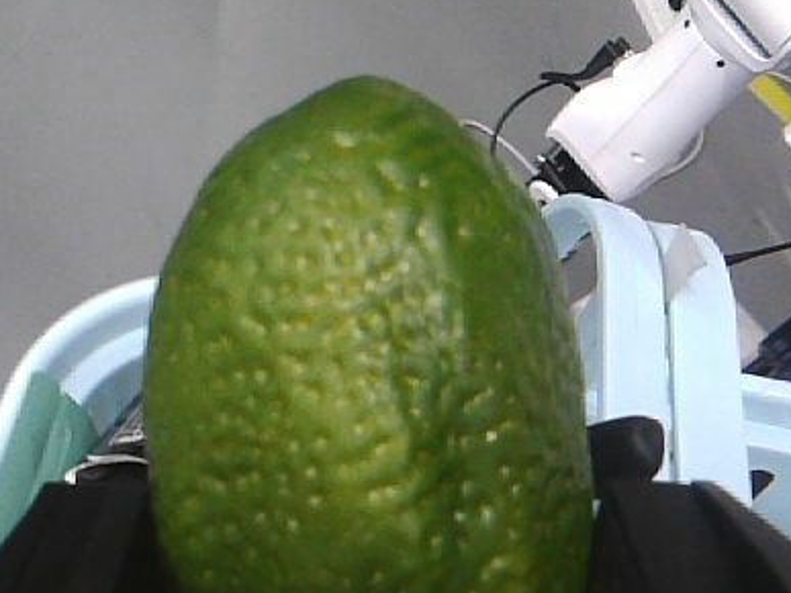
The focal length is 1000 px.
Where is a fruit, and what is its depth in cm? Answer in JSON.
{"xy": [364, 420], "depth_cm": 9.5}
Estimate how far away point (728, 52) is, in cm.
63.5
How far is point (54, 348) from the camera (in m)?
0.296
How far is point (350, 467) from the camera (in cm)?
9.5
